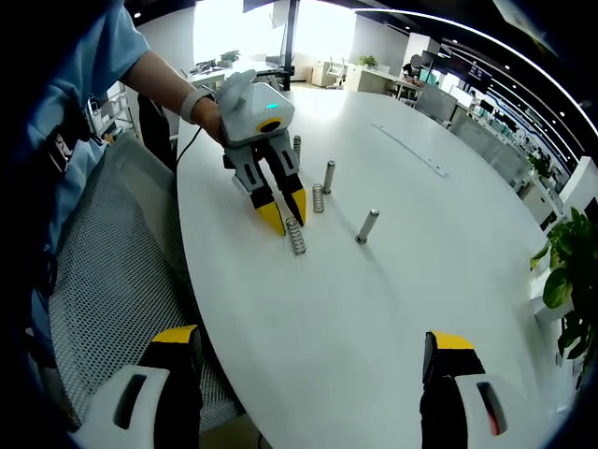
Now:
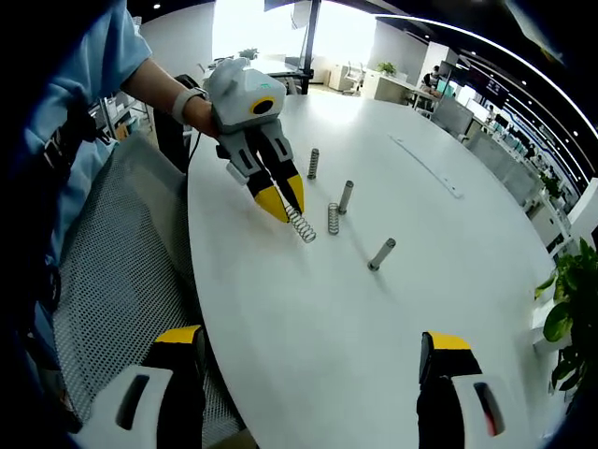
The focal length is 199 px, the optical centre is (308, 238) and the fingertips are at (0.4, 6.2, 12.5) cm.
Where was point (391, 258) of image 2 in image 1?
[377, 229]
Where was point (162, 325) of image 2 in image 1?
[157, 318]
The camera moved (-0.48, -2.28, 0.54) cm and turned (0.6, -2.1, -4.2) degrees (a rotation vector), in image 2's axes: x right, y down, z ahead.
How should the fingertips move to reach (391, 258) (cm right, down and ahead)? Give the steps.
Match in image 1: (377, 229)
Lens distortion: too large to triangulate
Estimated depth: about 27.2 cm
Right of the camera: about 12.1 cm
Down from the camera: about 2.9 cm
From the fingertips = (right, down, depth) - fingertips = (12.1, 2.9, 27.2) - (0.4, 6.2, 12.5) = (11.7, -3.3, 14.7) cm
Between the fingers? no
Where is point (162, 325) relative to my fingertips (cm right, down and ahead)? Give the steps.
Match in image 1: (157, 318)
Lens distortion: too large to triangulate
Estimated depth: about 16.5 cm
Right of the camera: about -16.7 cm
Down from the camera: about 10.0 cm
From the fingertips = (right, down, depth) - fingertips = (-16.7, 10.0, 16.5) - (0.4, 6.2, 12.5) = (-17.1, 3.8, 4.0) cm
Between the fingers? no
